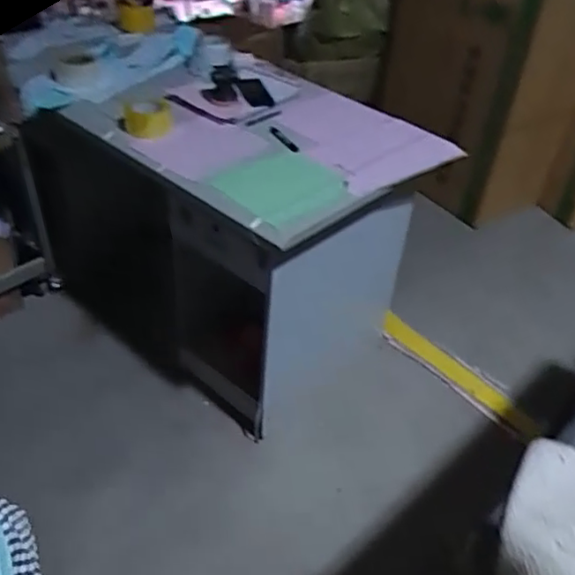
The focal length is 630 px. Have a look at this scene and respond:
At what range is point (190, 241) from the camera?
4.971 ft

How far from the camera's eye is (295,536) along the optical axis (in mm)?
1607

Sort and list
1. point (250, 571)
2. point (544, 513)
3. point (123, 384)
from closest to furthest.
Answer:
point (544, 513), point (250, 571), point (123, 384)

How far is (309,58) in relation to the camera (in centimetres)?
256.1

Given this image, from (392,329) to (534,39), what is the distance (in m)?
1.190

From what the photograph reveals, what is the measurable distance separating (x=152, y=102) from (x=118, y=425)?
927 mm

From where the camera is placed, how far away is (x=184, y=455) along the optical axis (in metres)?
1.761

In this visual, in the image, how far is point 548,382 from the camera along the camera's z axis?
1.859 m

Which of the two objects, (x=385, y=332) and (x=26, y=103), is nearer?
(x=26, y=103)

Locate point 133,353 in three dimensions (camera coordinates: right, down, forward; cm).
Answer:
(-47.7, 20.4, 194.7)

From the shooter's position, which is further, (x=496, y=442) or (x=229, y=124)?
(x=496, y=442)

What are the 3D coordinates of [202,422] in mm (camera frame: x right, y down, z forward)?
(-247, 392, 1816)

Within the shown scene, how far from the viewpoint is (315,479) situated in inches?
66.82

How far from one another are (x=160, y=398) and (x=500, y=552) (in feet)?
4.666

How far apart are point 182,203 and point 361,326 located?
0.606 meters

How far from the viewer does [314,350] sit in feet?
5.675

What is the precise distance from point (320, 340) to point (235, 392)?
0.282 metres

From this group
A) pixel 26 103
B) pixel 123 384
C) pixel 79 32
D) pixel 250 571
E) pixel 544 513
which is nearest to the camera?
pixel 544 513

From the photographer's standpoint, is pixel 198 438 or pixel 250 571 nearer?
pixel 250 571

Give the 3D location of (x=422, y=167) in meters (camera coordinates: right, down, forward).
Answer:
(0.329, -0.292, 1.534)

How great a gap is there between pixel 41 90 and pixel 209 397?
99.7cm

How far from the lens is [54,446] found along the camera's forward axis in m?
1.819

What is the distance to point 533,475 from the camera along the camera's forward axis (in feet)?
2.052
